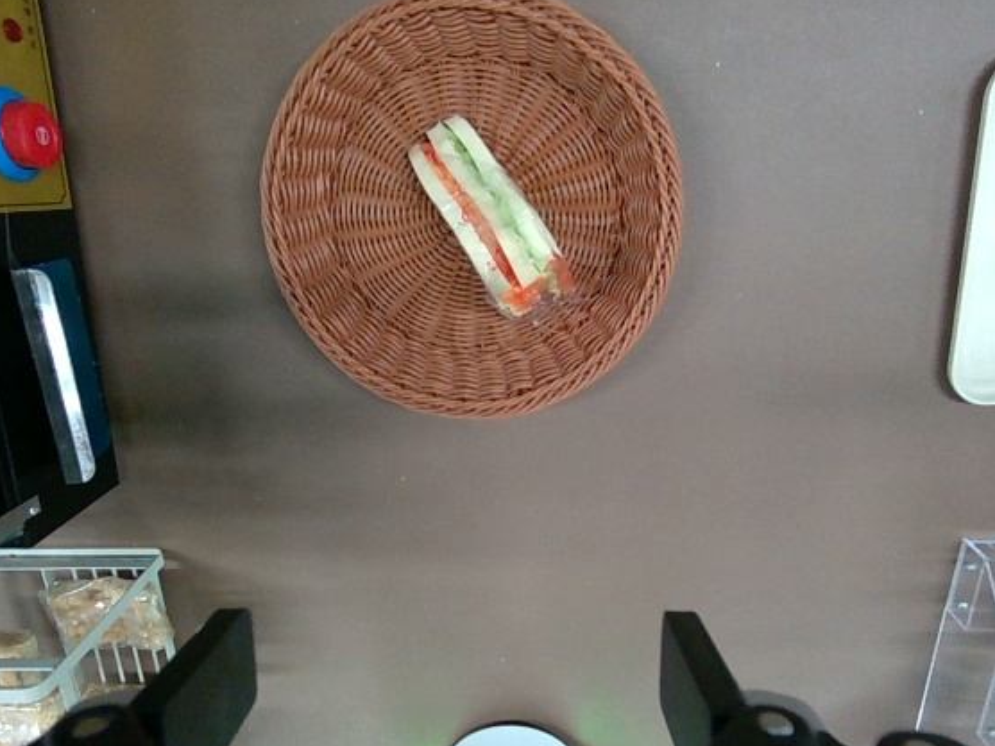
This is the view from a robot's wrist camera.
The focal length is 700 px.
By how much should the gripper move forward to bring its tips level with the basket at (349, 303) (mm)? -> about 389 mm
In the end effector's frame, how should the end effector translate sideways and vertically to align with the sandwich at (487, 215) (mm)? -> 3 mm left, then 121 mm up
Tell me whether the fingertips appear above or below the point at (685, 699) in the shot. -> above
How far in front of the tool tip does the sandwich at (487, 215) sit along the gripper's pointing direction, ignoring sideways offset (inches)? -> about 11.8 in
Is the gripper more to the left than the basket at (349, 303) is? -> no
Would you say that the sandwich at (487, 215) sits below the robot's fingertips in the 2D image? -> no
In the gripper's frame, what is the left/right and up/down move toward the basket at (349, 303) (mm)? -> 113 mm left, then 63 mm up
